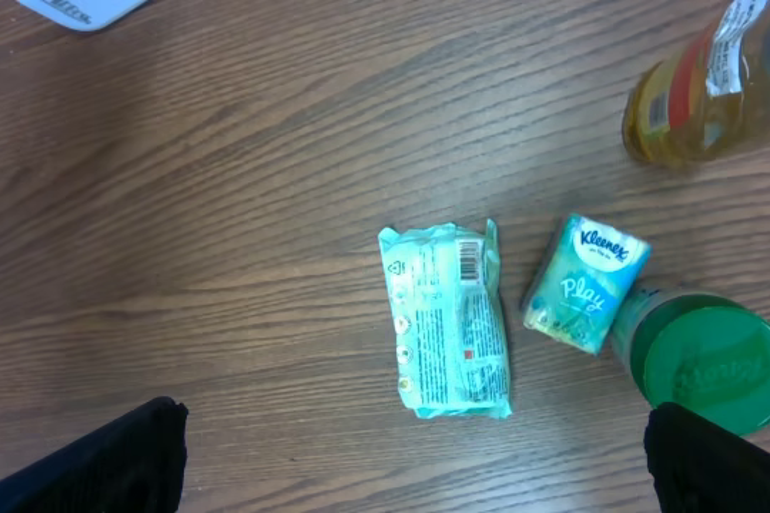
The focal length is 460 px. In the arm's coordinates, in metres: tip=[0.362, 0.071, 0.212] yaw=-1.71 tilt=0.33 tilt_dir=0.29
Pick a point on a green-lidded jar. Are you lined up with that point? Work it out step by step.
Green-lidded jar: pixel (705, 355)
Going straight down, the gripper lands at: (472, 271)
Offset right in the image ~ 0.112 m
Offset up in the image ~ -0.027 m
Image right, in the arm's axes = (cos(yaw), sin(yaw)) = (cos(-1.71), sin(-1.71)) = (-0.139, -0.990)
Image up, in the arm's axes = (-sin(yaw), cos(yaw)) = (0.990, -0.139)
Move = offset right * image right + offset up * image up = 0.112 * (-0.139, -0.990) + (-0.027) * (0.990, -0.139) = (-0.042, -0.107) m
Target = tip + move = (0.362, 0.071) + (-0.042, -0.107) = (0.320, -0.036) m
Distance to move = sqrt((-0.042)**2 + (-0.107)**2) = 0.115 m
Lined up (within 0.02 m)? 0.115 >= 0.02, so no
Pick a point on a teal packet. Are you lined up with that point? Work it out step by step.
Teal packet: pixel (441, 261)
Going straight down, the gripper lands at: (472, 271)
Offset right in the image ~ -0.020 m
Offset up in the image ~ 0.005 m
Image right, in the arm's axes = (cos(yaw), sin(yaw)) = (cos(-1.71), sin(-1.71)) = (-0.139, -0.990)
Image up, in the arm's axes = (-sin(yaw), cos(yaw)) = (0.990, -0.139)
Move = offset right * image right + offset up * image up = -0.020 * (-0.139, -0.990) + 0.005 * (0.990, -0.139) = (0.008, 0.019) m
Target = tip + move = (0.362, 0.071) + (0.008, 0.019) = (0.370, 0.090) m
Distance to move = sqrt(0.008**2 + 0.019**2) = 0.021 m
Lined up (within 0.02 m)? 0.021 >= 0.02, so no
